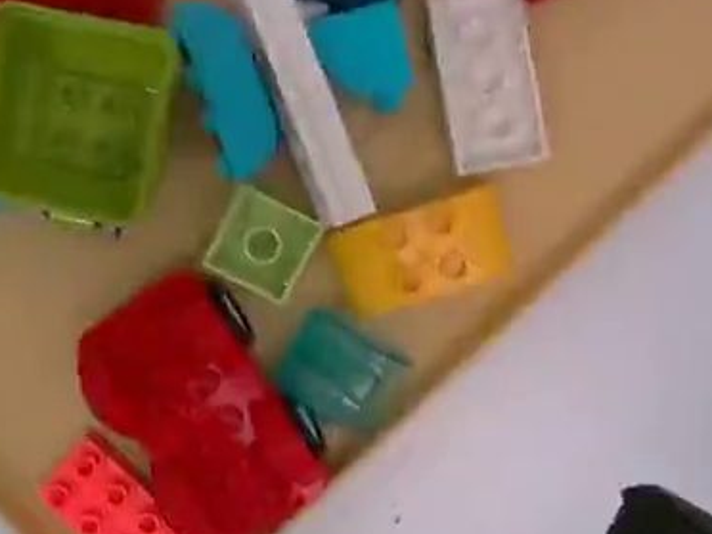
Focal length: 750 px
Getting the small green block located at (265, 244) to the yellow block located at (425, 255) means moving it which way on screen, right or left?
right
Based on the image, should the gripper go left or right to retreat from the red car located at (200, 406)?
right
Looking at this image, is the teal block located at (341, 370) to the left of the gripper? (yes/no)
No
